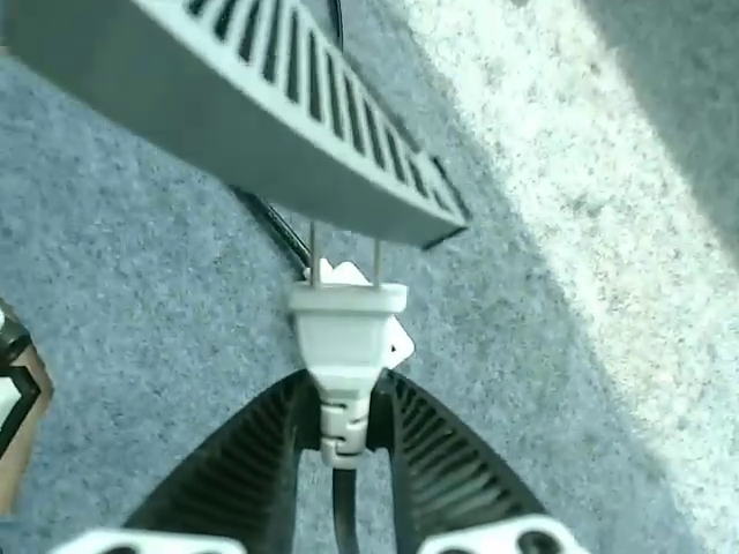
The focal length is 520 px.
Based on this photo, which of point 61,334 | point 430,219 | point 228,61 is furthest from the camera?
point 61,334

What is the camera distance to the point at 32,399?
21.5cm

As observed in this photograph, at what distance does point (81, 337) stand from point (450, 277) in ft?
0.529

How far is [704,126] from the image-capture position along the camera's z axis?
10.45 inches

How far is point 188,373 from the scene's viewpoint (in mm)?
223

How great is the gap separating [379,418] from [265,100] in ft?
0.243

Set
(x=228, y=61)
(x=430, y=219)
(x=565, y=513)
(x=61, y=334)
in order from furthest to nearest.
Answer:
(x=565, y=513), (x=61, y=334), (x=430, y=219), (x=228, y=61)

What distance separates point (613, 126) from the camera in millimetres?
258

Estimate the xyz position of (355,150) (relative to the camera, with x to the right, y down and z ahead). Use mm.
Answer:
(-4, -19, 77)

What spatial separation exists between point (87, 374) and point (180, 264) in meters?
0.058

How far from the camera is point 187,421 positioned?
0.731 ft

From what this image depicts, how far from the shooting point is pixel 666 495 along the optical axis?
0.824 ft

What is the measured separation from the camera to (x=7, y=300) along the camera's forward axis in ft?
0.711

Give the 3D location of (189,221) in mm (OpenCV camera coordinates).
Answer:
(-84, -25, 228)

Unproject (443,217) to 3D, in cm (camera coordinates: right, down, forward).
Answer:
(1.0, -1.0, 8.7)

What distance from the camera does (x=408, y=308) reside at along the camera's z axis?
23.9 cm

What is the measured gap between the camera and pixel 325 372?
0.110 metres

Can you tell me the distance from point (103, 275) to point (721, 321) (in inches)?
11.47

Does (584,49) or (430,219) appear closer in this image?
(430,219)

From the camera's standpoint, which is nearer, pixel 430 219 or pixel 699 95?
pixel 430 219

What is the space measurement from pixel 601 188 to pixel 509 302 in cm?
7.3

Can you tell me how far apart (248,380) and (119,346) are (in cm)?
5.5

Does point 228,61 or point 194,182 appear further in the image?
point 194,182
